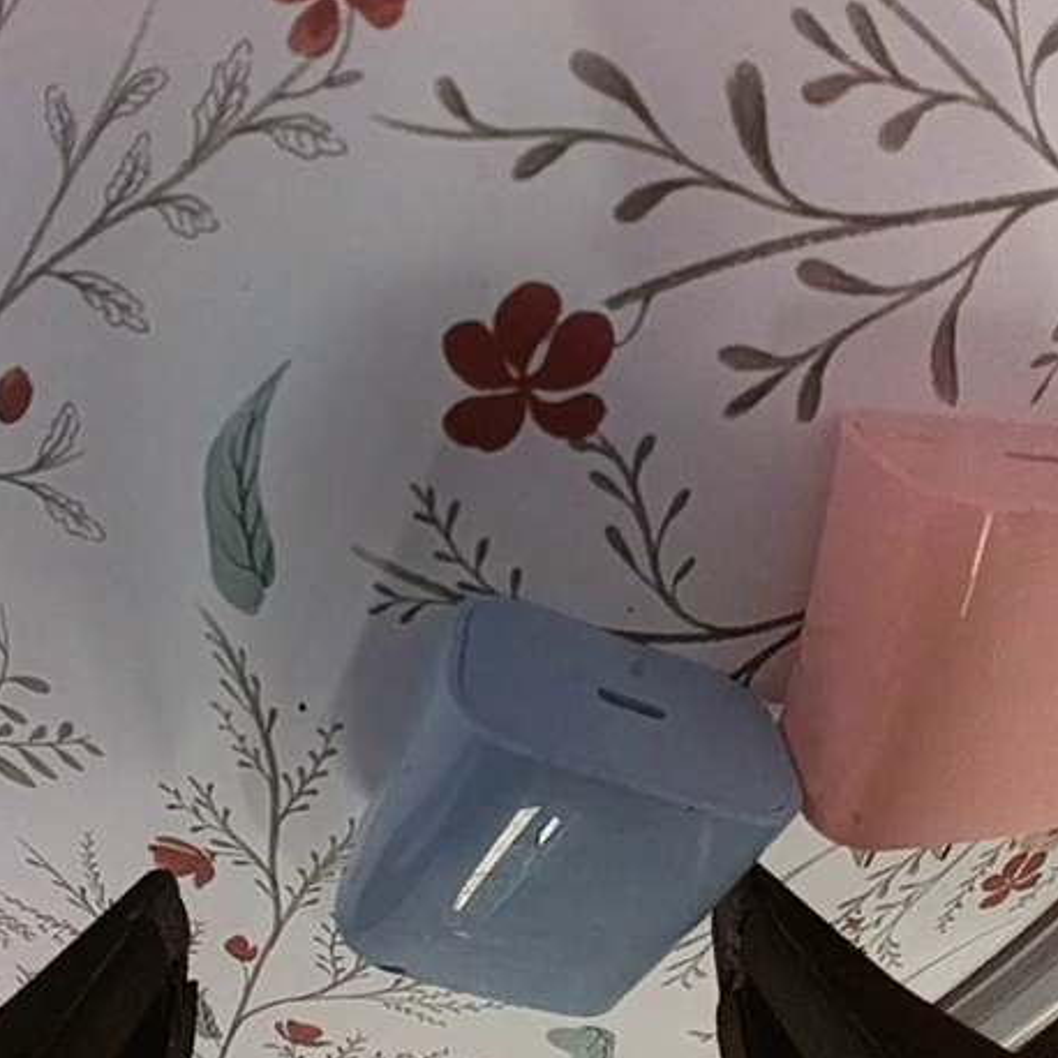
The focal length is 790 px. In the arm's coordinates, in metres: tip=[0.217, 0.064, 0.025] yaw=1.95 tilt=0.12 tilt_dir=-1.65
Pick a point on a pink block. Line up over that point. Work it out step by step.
Pink block: at (996, 580)
Spot straight below the gripper: (451, 912)
Offset right in the picture ≈ 0.053 m
Offset up in the picture ≈ 0.054 m
Picture right, in the arm's axes = (cos(yaw), sin(yaw)) = (cos(1.95), sin(1.95)) = (-0.370, 0.929)
Picture up, in the arm's axes = (-sin(yaw), cos(yaw)) = (-0.929, -0.370)
Move = offset right * picture right + offset up * picture up = 0.053 * (-0.370, 0.929) + 0.054 * (-0.929, -0.370) = (-0.070, 0.029) m
Goal = tip + move = (0.217, 0.064) + (-0.070, 0.029) = (0.147, 0.093) m
Length of the move = sqrt((-0.070)^2 + 0.029^2) = 0.076 m
Lined up before moving (within 0.02 m)? 0.076 >= 0.02, so no
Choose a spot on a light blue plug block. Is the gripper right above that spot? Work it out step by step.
Light blue plug block: at (590, 786)
Spot straight below the gripper: (451, 912)
Offset right in the picture ≈ 0.014 m
Offset up in the picture ≈ 0.033 m
Picture right, in the arm's axes = (cos(yaw), sin(yaw)) = (cos(1.95), sin(1.95)) = (-0.370, 0.929)
Picture up, in the arm's axes = (-sin(yaw), cos(yaw)) = (-0.929, -0.370)
Move = offset right * picture right + offset up * picture up = 0.014 * (-0.370, 0.929) + 0.033 * (-0.929, -0.370) = (-0.036, 0.001) m
Goal = tip + move = (0.217, 0.064) + (-0.036, 0.001) = (0.181, 0.065) m
Length of the move = sqrt((-0.036)^2 + 0.001^2) = 0.036 m
Lined up (within 0.02 m)? 0.036 >= 0.02, so no
